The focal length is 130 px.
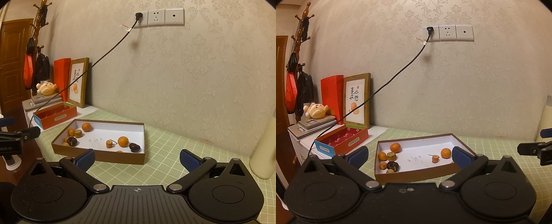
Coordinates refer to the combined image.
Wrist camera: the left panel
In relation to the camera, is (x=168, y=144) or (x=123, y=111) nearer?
(x=168, y=144)

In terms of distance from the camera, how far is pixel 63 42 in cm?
94.0

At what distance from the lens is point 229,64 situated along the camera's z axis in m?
0.362

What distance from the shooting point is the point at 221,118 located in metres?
0.445

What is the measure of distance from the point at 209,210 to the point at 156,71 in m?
0.577

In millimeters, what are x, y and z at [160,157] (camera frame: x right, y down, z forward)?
(79, 131, 422)

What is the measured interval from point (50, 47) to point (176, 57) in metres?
1.525

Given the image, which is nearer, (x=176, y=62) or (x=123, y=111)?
(x=176, y=62)

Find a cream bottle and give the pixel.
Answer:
(263, 151)

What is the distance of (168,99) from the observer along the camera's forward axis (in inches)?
22.16

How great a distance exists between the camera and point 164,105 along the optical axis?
0.581 metres

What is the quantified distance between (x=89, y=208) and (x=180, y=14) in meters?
0.622

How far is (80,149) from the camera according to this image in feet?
1.215

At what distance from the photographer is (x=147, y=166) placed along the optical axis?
14.90 inches

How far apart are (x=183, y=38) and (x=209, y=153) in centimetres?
47.3

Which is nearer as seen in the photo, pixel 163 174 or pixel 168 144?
pixel 163 174

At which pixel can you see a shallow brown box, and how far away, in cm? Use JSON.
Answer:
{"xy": [102, 156], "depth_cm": 37.6}

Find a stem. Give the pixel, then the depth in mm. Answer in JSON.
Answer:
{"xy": [116, 143], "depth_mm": 481}

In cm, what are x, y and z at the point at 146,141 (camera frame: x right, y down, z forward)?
(4.0, 9.1, 50.6)

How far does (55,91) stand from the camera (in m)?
1.016
